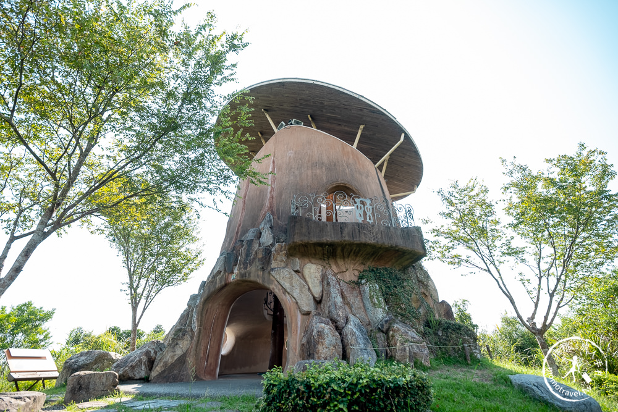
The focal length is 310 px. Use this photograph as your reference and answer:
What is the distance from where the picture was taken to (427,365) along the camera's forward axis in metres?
6.75

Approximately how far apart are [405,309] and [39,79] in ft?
32.7

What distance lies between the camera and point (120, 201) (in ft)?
24.1

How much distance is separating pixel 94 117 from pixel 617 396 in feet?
44.9

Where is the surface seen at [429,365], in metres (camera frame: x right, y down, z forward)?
(2.68, 3.54, 6.82)

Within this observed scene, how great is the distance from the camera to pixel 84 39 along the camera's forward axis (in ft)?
21.2

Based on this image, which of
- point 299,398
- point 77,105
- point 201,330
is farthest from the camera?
point 201,330

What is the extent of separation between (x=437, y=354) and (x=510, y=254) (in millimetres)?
6244

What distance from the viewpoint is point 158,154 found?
768 centimetres

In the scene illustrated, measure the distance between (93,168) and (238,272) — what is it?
5.15 m

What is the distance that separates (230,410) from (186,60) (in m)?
7.67

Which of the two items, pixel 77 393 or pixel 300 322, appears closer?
pixel 77 393

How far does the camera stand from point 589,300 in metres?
10.4

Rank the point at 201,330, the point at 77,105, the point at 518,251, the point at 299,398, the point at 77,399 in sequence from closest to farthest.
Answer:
the point at 299,398, the point at 77,399, the point at 77,105, the point at 201,330, the point at 518,251

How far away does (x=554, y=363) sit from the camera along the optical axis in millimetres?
9852

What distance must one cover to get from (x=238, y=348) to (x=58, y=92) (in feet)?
41.1

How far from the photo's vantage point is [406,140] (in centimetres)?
1322

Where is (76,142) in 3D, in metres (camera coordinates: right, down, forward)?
(-5.11, -1.38, 6.74)

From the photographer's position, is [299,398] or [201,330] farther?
[201,330]

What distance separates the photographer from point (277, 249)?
27.3 feet

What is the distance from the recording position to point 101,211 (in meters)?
7.47

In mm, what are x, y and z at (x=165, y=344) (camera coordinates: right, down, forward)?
(-4341, 4182, 9273)

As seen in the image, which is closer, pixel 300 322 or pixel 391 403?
pixel 391 403
